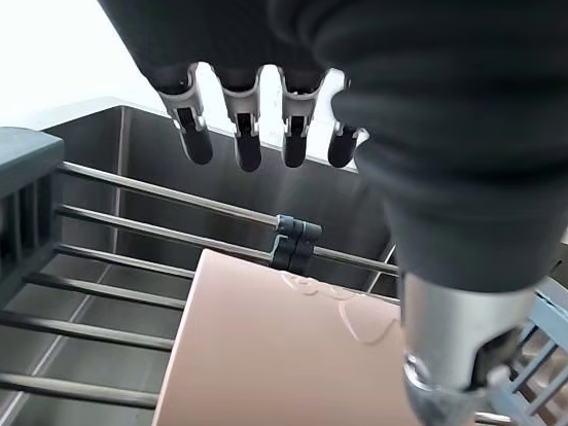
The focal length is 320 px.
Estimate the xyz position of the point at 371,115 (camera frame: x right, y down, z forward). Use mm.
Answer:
(15, -16, 54)

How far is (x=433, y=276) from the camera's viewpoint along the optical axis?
57 mm

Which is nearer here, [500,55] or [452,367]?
[500,55]

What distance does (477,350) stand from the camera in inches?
2.33

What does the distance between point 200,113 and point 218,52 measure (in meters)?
0.072

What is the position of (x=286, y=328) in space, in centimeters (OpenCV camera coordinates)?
(0.1, 4.1, 11.1)

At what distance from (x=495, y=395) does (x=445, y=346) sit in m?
0.222

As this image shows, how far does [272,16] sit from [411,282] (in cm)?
5.8

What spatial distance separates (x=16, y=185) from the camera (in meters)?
0.169

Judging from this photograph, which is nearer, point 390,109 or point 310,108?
point 390,109

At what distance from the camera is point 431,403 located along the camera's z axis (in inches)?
2.71

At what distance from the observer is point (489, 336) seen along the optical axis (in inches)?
2.27

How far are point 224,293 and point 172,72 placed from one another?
0.079m

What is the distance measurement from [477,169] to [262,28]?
2.26 inches

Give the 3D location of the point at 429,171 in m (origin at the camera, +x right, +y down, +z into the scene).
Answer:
(0.023, -0.007, 0.050)

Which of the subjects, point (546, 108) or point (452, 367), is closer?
point (546, 108)

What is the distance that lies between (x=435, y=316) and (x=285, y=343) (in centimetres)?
6.1

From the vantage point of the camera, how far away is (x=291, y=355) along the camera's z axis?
4.20 inches

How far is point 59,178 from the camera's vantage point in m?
0.204

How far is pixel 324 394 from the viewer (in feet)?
0.343

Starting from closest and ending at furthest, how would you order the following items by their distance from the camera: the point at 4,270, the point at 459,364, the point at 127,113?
the point at 459,364 → the point at 4,270 → the point at 127,113

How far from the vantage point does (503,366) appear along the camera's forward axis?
6.2 centimetres

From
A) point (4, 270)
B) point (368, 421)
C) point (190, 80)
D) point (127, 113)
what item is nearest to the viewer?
point (368, 421)
